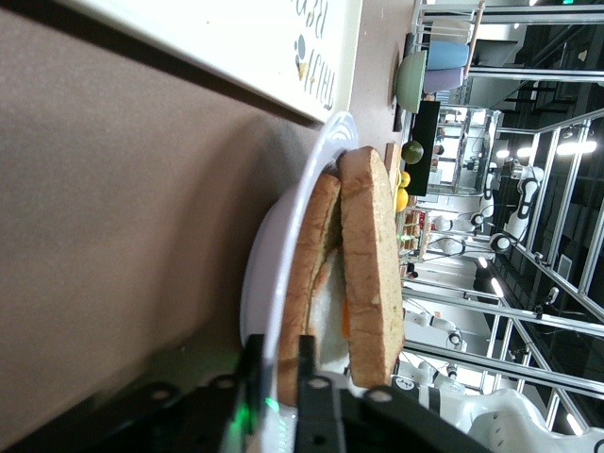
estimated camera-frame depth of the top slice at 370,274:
19.4 centimetres
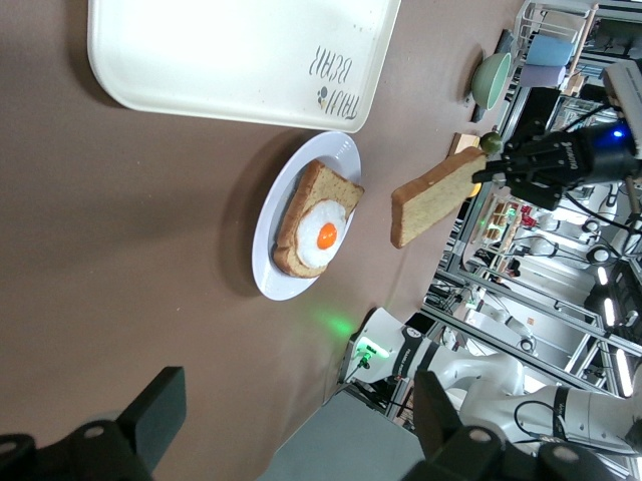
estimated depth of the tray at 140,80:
26.1 centimetres
